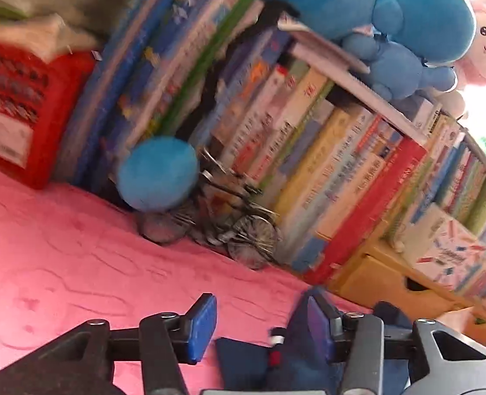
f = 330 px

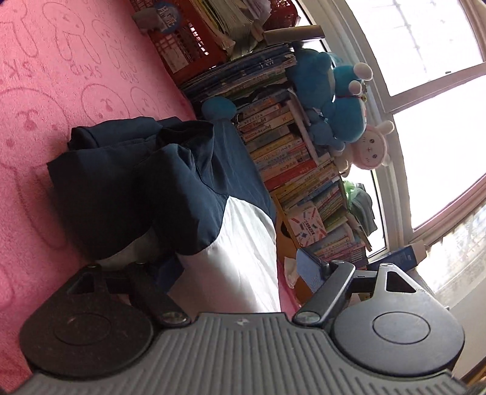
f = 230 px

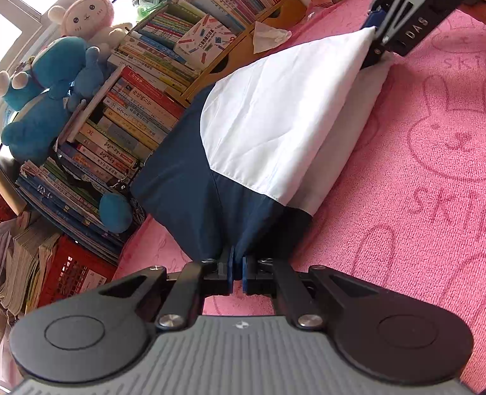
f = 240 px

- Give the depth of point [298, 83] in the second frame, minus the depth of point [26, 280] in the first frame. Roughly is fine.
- 34 cm
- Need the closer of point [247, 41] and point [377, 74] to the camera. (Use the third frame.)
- point [377, 74]
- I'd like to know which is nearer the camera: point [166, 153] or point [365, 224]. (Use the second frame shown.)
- point [166, 153]
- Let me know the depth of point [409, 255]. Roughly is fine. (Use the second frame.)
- 73 cm
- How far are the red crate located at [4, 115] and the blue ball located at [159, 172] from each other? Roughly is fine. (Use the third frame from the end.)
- 17 cm
